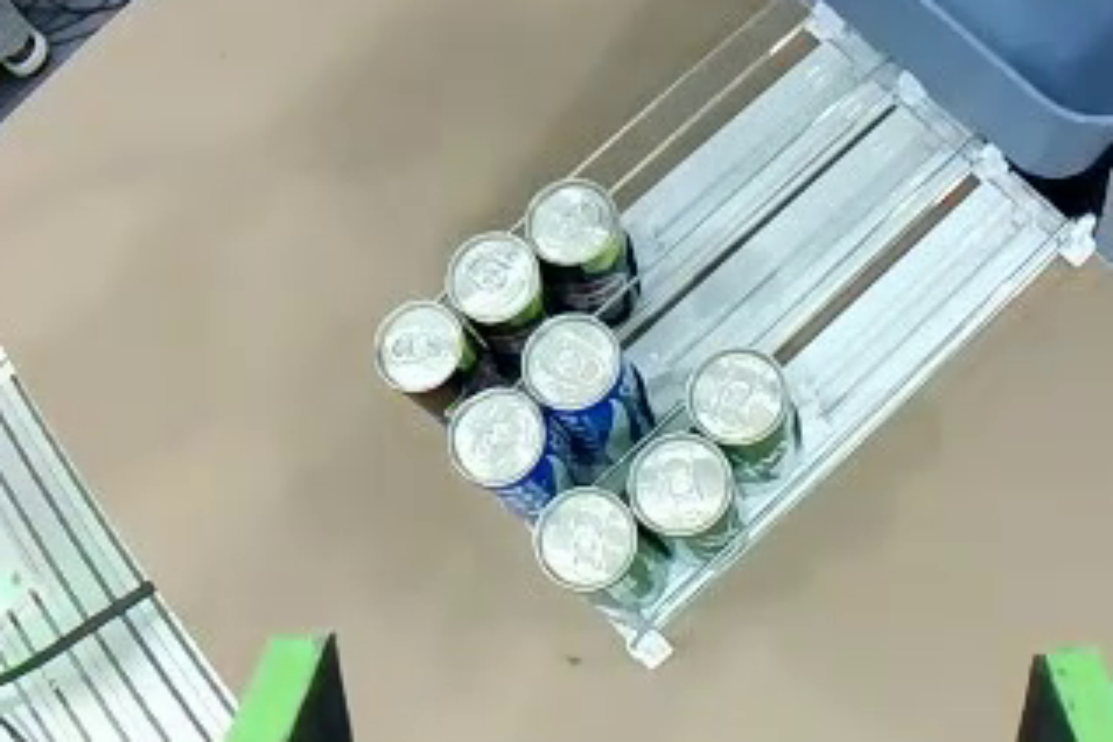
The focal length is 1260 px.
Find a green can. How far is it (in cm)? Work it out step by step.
Location: (677, 481)
Edge pixels: (653, 529), (722, 460)
Size in the image = √((722 - 653)² + (529 - 460)²) = 98 px
Actual size ≈ 4.8 cm
Distance from the camera = focal length · actual size / size in the image = 1260 · 4.8 / 98 = 61.7 cm
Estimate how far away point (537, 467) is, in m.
0.636
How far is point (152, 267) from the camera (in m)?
0.859
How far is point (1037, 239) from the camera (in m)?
0.769
